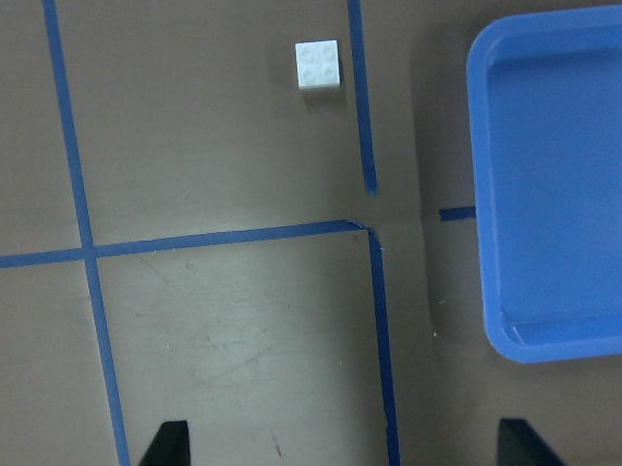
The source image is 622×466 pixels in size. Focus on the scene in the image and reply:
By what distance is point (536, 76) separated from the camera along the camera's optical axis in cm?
40.4

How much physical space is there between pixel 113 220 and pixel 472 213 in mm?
300

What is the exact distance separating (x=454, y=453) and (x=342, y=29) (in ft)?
1.243

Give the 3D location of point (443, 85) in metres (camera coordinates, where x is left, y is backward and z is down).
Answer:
(-0.107, -0.408, -0.119)

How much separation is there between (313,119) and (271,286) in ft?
0.474

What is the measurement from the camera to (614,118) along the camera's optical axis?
16.10 inches

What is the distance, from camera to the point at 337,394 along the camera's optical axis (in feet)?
1.458

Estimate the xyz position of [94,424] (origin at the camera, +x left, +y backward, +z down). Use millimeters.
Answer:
(195, -448, 172)

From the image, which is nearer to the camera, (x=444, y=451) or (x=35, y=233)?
(x=35, y=233)

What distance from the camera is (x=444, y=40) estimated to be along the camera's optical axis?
0.403 metres

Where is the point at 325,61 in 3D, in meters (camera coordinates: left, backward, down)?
(-0.011, -0.388, -0.131)

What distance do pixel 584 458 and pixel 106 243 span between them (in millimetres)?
466

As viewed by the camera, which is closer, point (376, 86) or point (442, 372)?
point (376, 86)

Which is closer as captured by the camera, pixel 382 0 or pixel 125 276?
pixel 382 0

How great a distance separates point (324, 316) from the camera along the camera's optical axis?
43.4 cm

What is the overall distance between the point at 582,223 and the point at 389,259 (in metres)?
0.163

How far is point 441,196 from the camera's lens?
0.420 m

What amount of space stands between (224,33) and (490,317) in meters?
0.309

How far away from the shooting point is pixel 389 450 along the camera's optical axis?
45.2 cm

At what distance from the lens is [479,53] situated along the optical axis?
1.222 ft

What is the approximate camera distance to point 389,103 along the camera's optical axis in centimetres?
41.0
